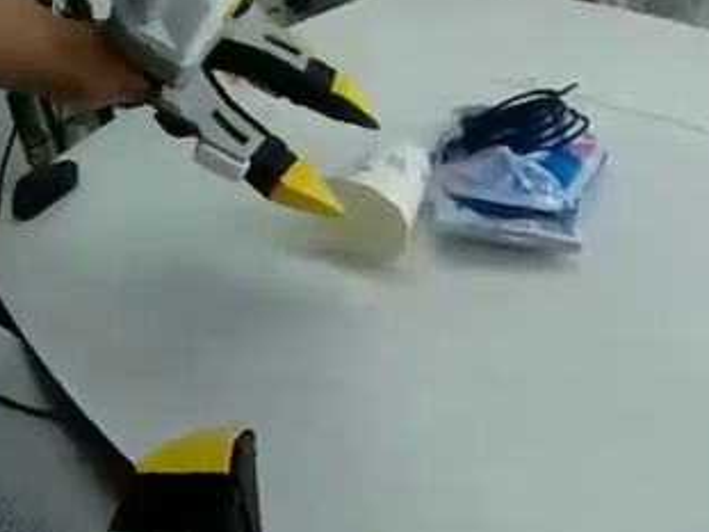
### What's the camera's distance to the spot at pixel (514, 476)?
21.2cm

### Give the 3D distance separating the pale cup at (381, 197) and the spot at pixel (290, 224).
10.6cm

### Please report the distance between the lens and the pale cup at (381, 197).
30.7cm

### I want to know how far the spot at pixel (473, 138) is from the spot at pixel (311, 304).
21.8cm

